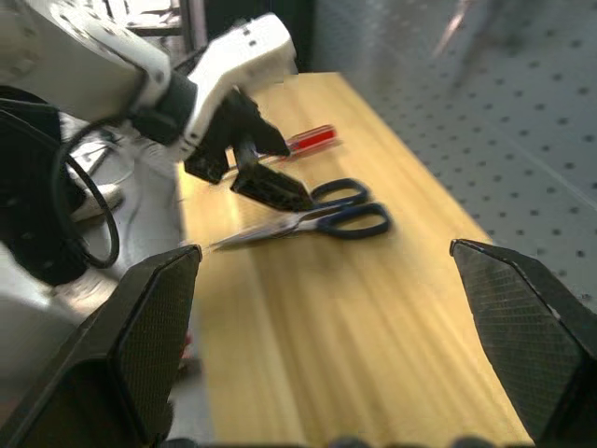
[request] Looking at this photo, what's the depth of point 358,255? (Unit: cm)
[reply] Depth: 32.9 cm.
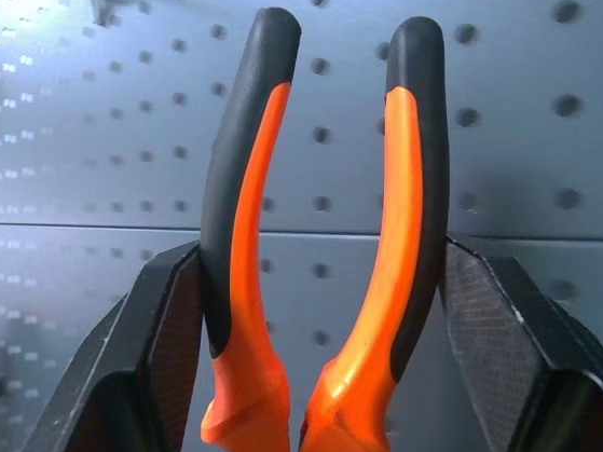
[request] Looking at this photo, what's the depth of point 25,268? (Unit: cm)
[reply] Depth: 27.0 cm.
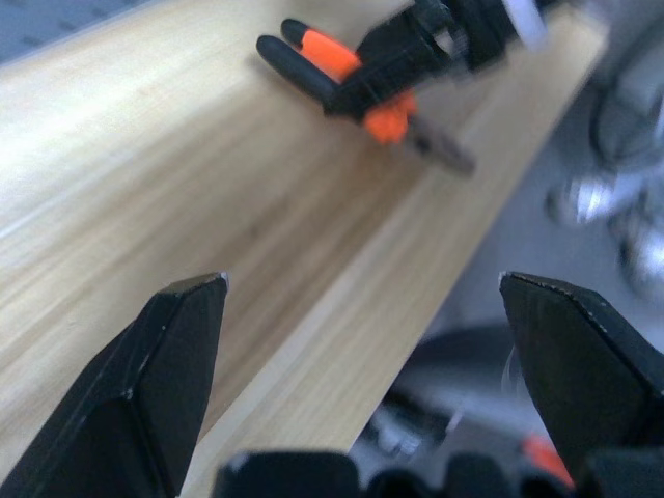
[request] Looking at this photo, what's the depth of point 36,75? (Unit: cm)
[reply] Depth: 23.0 cm.
